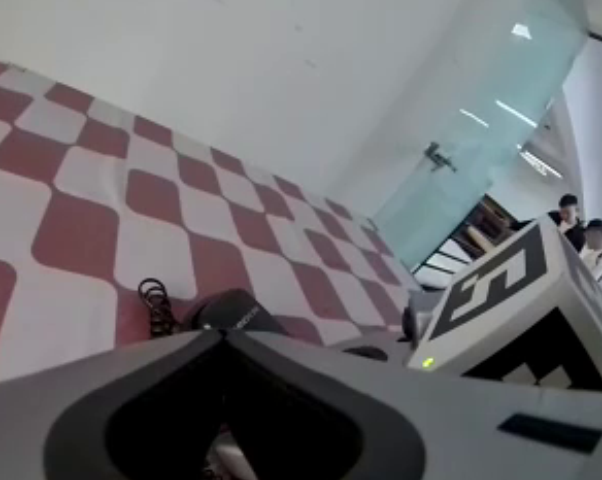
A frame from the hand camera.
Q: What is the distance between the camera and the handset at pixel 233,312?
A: ~18.5 centimetres
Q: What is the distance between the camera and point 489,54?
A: ~130.0 centimetres
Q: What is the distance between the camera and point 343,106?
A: ~118.8 centimetres
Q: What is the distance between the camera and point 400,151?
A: ~146.0 centimetres
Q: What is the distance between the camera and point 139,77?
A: ~79.1 centimetres
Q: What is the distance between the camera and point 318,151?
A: ~128.5 centimetres
